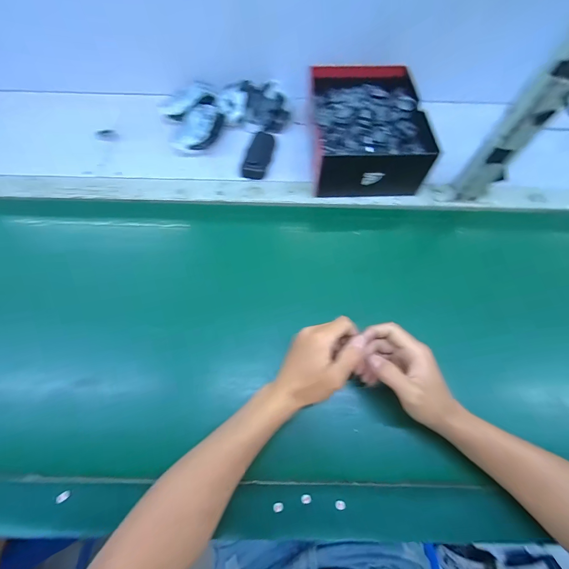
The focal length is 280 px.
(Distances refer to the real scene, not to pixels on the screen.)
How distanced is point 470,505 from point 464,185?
45.5 centimetres

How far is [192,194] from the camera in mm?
496

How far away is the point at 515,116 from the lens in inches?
14.05

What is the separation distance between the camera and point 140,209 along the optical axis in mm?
534

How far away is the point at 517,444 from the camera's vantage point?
0.280 m

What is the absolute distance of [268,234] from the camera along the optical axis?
645mm

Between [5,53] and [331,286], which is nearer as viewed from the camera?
[331,286]

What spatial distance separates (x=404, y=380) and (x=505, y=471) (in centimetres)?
14.2

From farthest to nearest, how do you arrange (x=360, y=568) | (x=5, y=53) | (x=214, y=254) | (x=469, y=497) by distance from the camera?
1. (x=5, y=53)
2. (x=214, y=254)
3. (x=360, y=568)
4. (x=469, y=497)

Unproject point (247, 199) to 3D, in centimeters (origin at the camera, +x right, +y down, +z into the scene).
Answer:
(-6.6, -15.3, 49.6)

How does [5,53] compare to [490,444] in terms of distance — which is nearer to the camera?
[490,444]

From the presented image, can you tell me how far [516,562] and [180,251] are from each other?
931 millimetres

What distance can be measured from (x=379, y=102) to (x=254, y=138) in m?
0.233

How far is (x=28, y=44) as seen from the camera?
92.5cm

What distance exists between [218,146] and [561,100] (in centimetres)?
50.2

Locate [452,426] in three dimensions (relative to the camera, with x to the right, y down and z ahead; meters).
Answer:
(0.174, 0.147, 0.286)

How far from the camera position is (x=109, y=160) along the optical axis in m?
0.532

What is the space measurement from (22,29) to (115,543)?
4.728 ft

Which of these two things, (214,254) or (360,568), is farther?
(214,254)

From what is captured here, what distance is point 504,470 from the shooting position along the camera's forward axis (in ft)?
0.941

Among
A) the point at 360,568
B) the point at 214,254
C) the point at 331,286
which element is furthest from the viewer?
the point at 331,286

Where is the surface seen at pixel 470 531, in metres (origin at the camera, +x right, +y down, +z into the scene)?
(0.208, 0.276, 0.308)

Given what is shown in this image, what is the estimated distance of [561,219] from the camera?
51.3 centimetres
